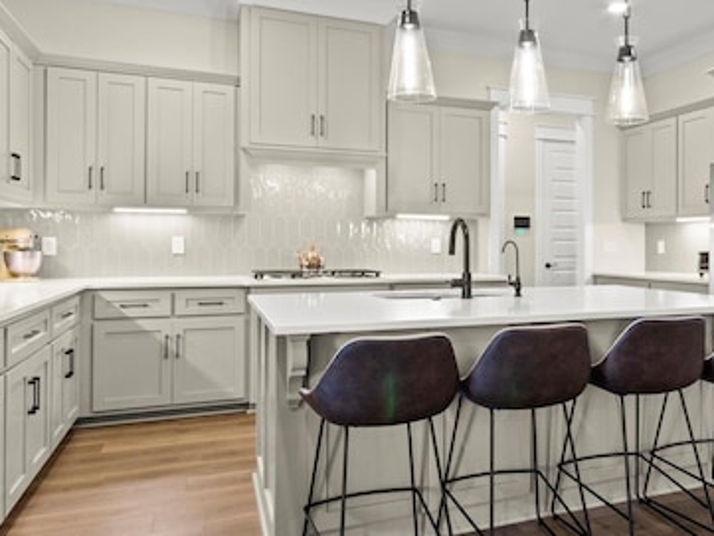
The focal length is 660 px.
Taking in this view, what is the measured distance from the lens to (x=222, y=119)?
474cm

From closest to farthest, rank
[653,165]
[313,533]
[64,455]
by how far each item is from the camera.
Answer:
1. [313,533]
2. [64,455]
3. [653,165]

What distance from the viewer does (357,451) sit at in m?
2.55

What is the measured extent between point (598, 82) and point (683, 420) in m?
3.88

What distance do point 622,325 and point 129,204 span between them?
335cm

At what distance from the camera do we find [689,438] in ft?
9.79

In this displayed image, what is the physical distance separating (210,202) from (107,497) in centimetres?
213

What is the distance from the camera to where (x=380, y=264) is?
5.39m

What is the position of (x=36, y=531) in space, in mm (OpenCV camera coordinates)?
(-1235, 1024, 2910)

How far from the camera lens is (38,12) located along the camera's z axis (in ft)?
15.2

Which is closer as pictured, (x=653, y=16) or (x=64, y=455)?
(x=64, y=455)

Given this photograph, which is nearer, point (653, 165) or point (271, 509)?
point (271, 509)

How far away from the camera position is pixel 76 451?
3.93 m

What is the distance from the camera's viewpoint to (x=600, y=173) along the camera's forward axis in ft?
19.5

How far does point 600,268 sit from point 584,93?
1.65 meters

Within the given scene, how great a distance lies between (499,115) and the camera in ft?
18.4

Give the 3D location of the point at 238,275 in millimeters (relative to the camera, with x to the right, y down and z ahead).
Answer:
(-842, 45, 5029)

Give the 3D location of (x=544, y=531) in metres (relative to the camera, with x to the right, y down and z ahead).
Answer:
(0.76, 1.04, 2.63)

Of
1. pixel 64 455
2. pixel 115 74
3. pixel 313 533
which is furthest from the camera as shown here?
pixel 115 74

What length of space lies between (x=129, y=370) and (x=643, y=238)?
459 cm

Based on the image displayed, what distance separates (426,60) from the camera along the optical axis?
250 centimetres

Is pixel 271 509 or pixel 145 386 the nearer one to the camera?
pixel 271 509

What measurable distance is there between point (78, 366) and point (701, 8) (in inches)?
193
